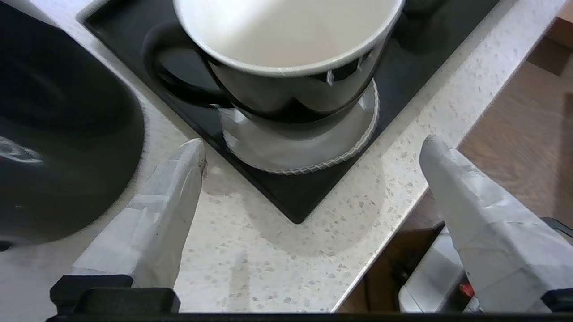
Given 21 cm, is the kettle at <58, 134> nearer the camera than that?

yes

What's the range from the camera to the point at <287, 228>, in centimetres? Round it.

about 19 cm

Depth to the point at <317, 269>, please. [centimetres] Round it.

about 18 cm

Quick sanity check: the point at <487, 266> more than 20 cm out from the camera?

no

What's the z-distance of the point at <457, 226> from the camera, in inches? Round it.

about 4 in

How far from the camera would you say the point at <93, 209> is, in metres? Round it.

about 0.18 m

